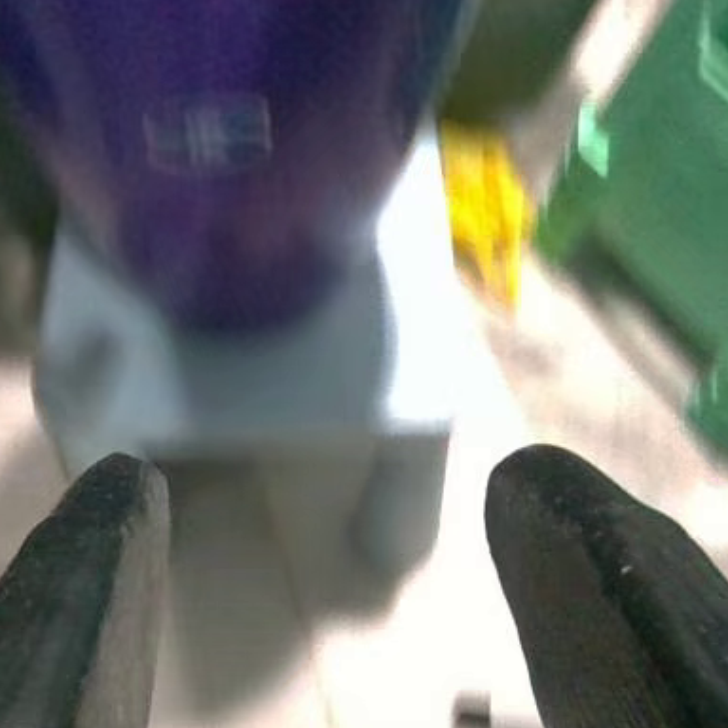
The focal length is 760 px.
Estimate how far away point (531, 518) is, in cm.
8.7
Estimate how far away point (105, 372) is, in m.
0.51
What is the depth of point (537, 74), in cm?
81.5
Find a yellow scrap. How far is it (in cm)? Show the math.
Pixel: (486, 196)
Endpoints: (481, 131), (503, 310)
Size in pixels = sqrt((503 - 481)^2 + (310 - 131)^2) = 180 px
Real size: about 21.1 cm
Distance = focal length * real size / size in pixels = 760 * 21.1 / 180 = 89.1 cm
